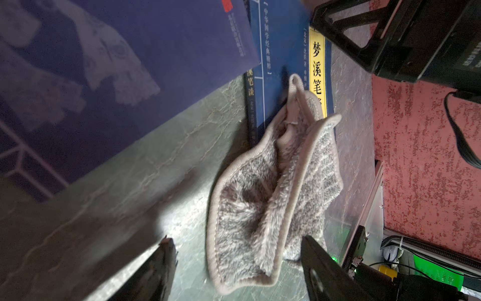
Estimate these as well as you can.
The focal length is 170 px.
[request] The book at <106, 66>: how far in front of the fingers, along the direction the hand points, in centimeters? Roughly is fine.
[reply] Roughly 2 cm.
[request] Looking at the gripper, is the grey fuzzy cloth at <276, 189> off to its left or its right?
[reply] Right.
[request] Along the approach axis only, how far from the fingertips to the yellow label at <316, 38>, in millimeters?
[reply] Roughly 148 mm.
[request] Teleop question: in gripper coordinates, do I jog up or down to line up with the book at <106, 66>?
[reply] Up.
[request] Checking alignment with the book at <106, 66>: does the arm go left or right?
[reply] Left.
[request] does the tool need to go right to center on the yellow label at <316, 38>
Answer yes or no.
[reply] Yes.
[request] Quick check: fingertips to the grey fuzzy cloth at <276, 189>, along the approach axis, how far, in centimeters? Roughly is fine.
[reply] Roughly 4 cm.
